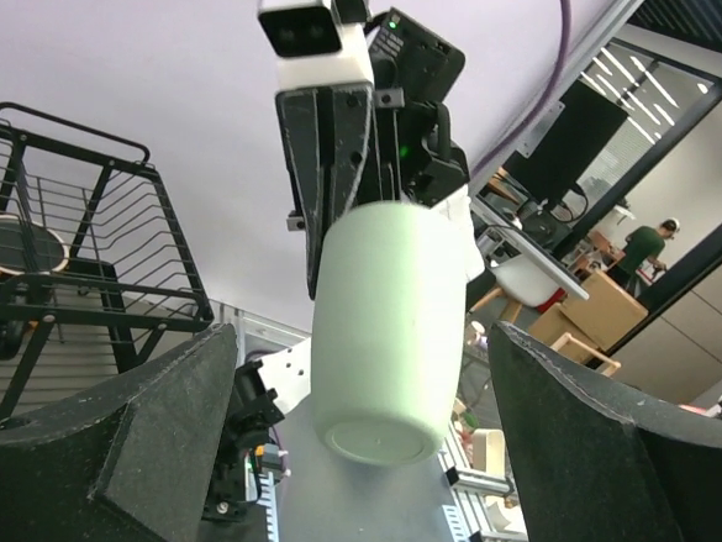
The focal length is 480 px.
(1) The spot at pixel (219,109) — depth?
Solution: About 692 millimeters from the camera.
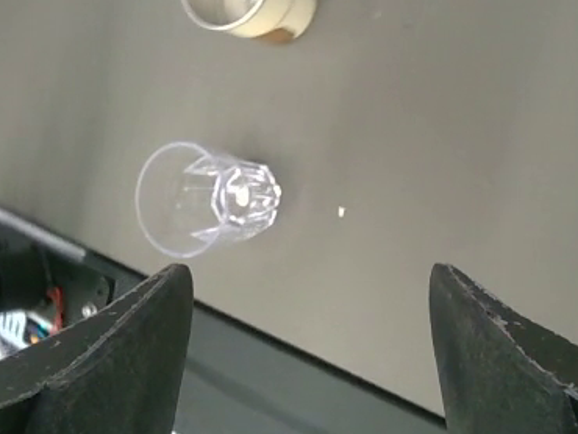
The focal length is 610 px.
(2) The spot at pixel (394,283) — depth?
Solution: About 464 millimeters from the camera.
